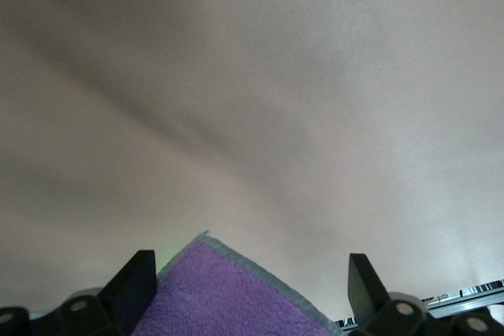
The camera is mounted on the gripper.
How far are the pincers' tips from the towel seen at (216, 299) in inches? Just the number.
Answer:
0.9
